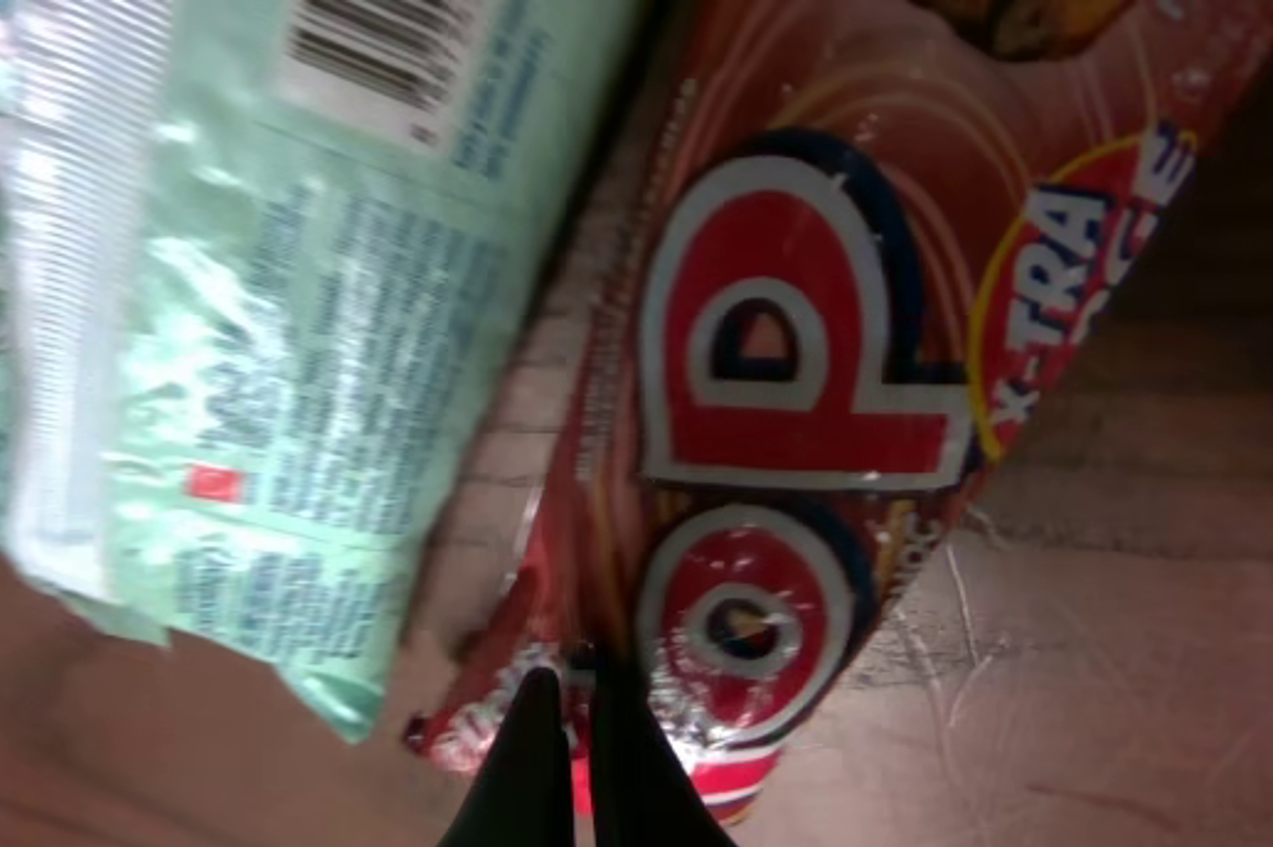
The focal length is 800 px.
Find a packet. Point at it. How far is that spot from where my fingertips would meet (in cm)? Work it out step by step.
Where the fingertips would meet: at (557, 733), depth ~ 9.5 cm
Packet: at (919, 171), depth ~ 6.4 cm
Forward = object depth - fingertip depth = 6.4 - 9.5 = -3.1 cm
Right of the fingertips ~ 2.9 cm
Down from the fingertips ~ -5.6 cm
Straight-line distance = sqrt(forward**2 + right**2 + down**2) = sqrt((-3.1)**2 + 2.9**2 + (-5.6)**2) = 7.0 cm
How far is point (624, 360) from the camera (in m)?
0.08
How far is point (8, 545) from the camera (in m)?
0.10
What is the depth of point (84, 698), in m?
0.17
